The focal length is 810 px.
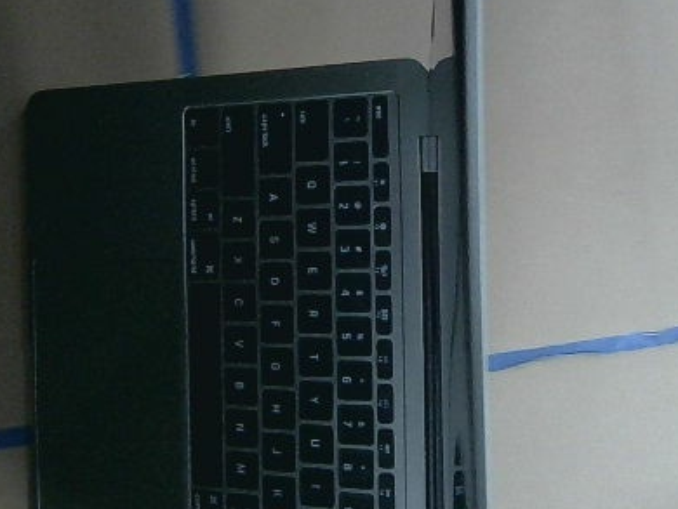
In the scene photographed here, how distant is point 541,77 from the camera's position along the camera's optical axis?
0.42 metres

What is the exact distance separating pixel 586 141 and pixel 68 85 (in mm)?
261

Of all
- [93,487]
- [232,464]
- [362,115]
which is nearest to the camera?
[362,115]

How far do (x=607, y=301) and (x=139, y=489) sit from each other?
0.813 feet

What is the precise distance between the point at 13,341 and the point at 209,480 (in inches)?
4.67

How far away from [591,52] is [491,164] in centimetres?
8.2

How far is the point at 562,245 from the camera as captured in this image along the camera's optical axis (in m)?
0.42

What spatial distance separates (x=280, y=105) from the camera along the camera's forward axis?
33.3cm

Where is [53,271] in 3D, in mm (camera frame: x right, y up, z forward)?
(-128, -7, 381)

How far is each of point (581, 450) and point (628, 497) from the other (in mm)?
37

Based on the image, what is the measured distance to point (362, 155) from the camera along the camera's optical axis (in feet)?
1.05

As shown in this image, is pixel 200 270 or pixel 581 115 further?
pixel 581 115

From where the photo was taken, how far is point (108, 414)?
0.37 meters

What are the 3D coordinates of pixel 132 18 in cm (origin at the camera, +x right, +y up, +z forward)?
(-9.8, 11.3, 39.5)

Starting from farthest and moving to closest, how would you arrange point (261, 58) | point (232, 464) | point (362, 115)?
point (261, 58), point (232, 464), point (362, 115)

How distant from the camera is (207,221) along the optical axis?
34.8cm

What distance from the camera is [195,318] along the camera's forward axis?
0.35m

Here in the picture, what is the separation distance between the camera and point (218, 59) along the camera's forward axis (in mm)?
401

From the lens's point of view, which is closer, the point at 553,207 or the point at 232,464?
the point at 232,464

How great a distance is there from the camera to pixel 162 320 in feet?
1.18

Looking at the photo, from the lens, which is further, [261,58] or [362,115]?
[261,58]

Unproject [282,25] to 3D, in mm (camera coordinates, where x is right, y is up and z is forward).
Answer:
(-28, 114, 403)

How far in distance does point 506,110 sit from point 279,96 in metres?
0.14
